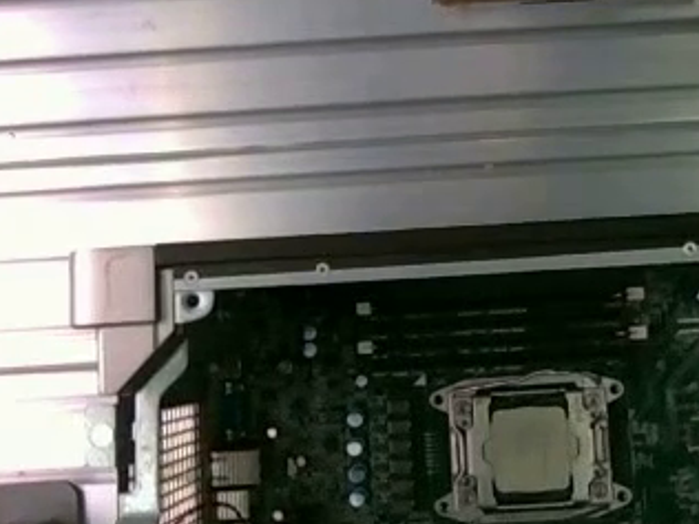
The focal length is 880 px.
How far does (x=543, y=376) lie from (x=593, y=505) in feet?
0.234

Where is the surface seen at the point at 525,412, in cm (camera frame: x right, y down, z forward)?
(9.2, 7.9, 45.5)

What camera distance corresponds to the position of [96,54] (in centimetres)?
54.6

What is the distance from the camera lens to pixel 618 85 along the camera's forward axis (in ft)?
1.625

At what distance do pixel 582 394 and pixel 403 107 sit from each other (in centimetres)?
19.5

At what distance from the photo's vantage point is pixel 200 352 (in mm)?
378

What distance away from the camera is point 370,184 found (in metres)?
0.513

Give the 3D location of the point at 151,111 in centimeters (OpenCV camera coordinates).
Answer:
(-11.6, -9.0, 53.7)

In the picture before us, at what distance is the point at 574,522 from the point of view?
45.2 cm

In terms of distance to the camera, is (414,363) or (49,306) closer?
(414,363)

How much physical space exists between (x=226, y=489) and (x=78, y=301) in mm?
151

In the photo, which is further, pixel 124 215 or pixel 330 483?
pixel 124 215

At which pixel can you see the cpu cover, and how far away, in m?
(465, 449), 0.460 m

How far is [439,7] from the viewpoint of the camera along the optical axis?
1.691 ft

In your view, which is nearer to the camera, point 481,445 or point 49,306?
point 481,445

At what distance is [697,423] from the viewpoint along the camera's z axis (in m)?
0.448

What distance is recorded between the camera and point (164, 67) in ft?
1.765
